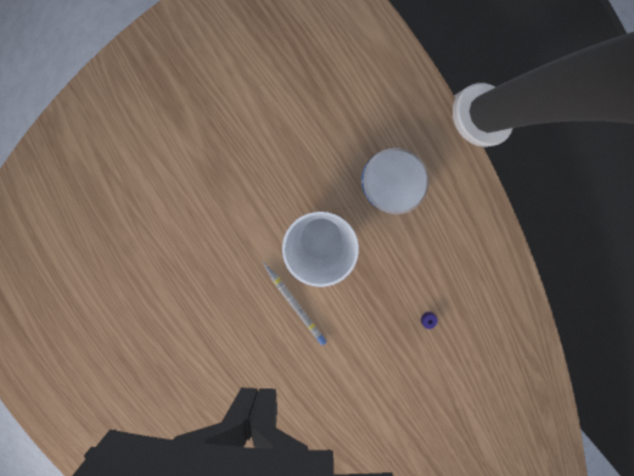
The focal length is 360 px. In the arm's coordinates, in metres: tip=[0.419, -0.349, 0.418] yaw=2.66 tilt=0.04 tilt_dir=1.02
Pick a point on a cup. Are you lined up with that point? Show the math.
Cup: pixel (320, 248)
Spot straight below the gripper: (306, 245)
Offset right in the picture ≈ 0.019 m
Offset up in the picture ≈ -0.005 m
Picture right, in the arm's axes = (cos(yaw), sin(yaw)) = (cos(2.66), sin(2.66)) = (-0.886, 0.463)
Picture up, in the arm's axes = (-sin(yaw), cos(yaw)) = (-0.463, -0.886)
Move = offset right · picture right + offset up · picture up = 0.019 · (-0.886, 0.463) + (-0.005) · (-0.463, -0.886) = (-0.015, 0.013) m
Target = tip + move = (0.419, -0.349) + (-0.015, 0.013) = (0.404, -0.336) m
Length of the move = √((-0.015)² + 0.013²) = 0.01985 m
Lined up (within 0.02 m)? 0.01985 < 0.02, so yes
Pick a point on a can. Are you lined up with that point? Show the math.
Can: pixel (394, 180)
Spot straight below the gripper: (306, 245)
Offset right in the picture ≈ 0.112 m
Offset up in the picture ≈ 0.089 m
Picture right, in the arm's axes = (cos(yaw), sin(yaw)) = (cos(2.66), sin(2.66)) = (-0.886, 0.463)
Picture up, in the arm's axes = (-sin(yaw), cos(yaw)) = (-0.463, -0.886)
Move = offset right · picture right + offset up · picture up = 0.112 · (-0.886, 0.463) + 0.089 · (-0.463, -0.886) = (-0.140, -0.027) m
Target = tip + move = (0.419, -0.349) + (-0.140, -0.027) = (0.279, -0.376) m
Length of the move = √((-0.140)² + (-0.027)²) = 0.143 m
Lined up (within 0.02 m)? 0.143 ≥ 0.02, so no
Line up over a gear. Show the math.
Gear: pixel (428, 320)
Spot straight below the gripper: (306, 245)
Offset right in the picture ≈ 0.181 m
Offset up in the picture ≈ -0.113 m
Picture right, in the arm's axes = (cos(yaw), sin(yaw)) = (cos(2.66), sin(2.66)) = (-0.886, 0.463)
Picture up, in the arm's axes = (-sin(yaw), cos(yaw)) = (-0.463, -0.886)
Move = offset right · picture right + offset up · picture up = 0.181 · (-0.886, 0.463) + (-0.113) · (-0.463, -0.886) = (-0.108, 0.184) m
Target = tip + move = (0.419, -0.349) + (-0.108, 0.184) = (0.311, -0.165) m
Length of the move = √((-0.108)² + 0.184²) = 0.213 m
Already lined up (within 0.02 m)? 0.213 ≥ 0.02, so no
